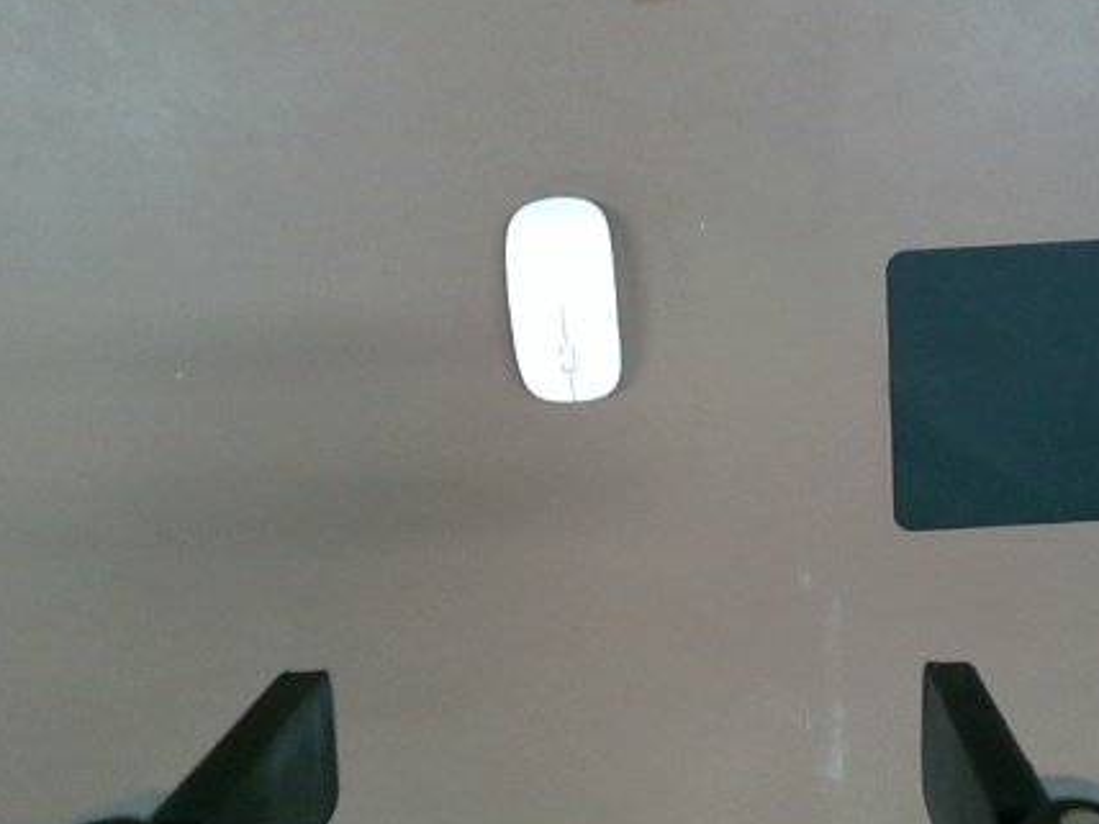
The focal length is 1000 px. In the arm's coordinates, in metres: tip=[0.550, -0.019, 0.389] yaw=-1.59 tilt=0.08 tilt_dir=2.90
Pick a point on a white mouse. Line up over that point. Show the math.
White mouse: pixel (561, 247)
Going straight down, the gripper lands at: (690, 305)
Gap right in the image ≈ -0.070 m
Gap up in the image ≈ 0.035 m
Image right, in the arm's axes = (cos(yaw), sin(yaw)) = (cos(-1.59), sin(-1.59)) = (-0.019, -1.000)
Image up, in the arm's axes = (-sin(yaw), cos(yaw)) = (1.000, -0.019)
Move = gap right × image right + gap up × image up = -0.070 × (-0.019, -1.000) + 0.035 × (1.000, -0.019) = (0.036, 0.069) m
Goal = tip + move = (0.550, -0.019) + (0.036, 0.069) = (0.586, 0.050) m
Distance to move = √(0.036² + 0.069²) = 0.078 m
Already lined up (within 0.02 m)? 0.078 ≥ 0.02, so no
